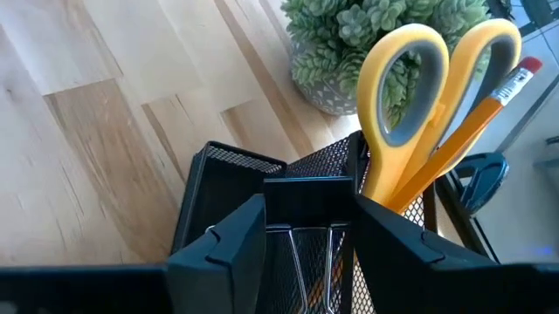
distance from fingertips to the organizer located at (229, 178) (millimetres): 96
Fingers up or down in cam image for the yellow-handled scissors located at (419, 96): up
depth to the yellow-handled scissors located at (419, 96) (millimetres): 117
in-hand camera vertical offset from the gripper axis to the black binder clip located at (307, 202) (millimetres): 4 up
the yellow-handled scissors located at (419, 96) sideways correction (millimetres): 45 right
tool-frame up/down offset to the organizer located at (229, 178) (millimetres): 25 down
